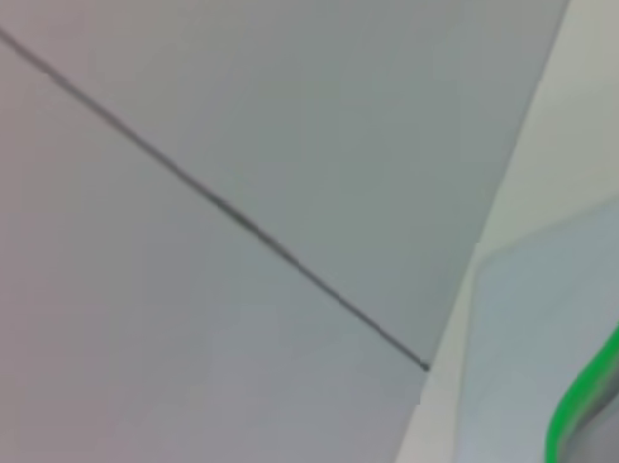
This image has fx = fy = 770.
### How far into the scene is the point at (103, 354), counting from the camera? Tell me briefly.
Looks like 36.0 cm.

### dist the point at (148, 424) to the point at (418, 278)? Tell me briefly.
Approximately 18.8 cm.

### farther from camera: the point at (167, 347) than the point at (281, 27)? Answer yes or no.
no

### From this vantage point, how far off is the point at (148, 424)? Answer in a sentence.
It's 37.0 cm away.

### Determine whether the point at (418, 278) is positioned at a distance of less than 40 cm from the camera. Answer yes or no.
no

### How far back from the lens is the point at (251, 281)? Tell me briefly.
Approximately 40.9 cm.

